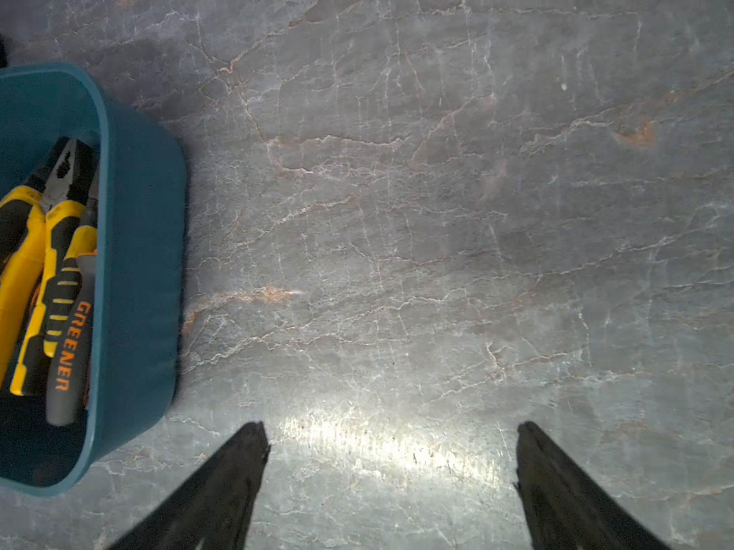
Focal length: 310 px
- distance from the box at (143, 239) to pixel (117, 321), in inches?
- 1.9 in
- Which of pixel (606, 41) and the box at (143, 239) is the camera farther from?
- The box at (143, 239)
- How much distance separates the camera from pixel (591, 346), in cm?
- 16.6 cm
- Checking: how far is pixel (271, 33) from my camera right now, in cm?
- 22.7 cm
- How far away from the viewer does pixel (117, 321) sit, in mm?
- 195 mm
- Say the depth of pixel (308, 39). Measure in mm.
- 218 mm
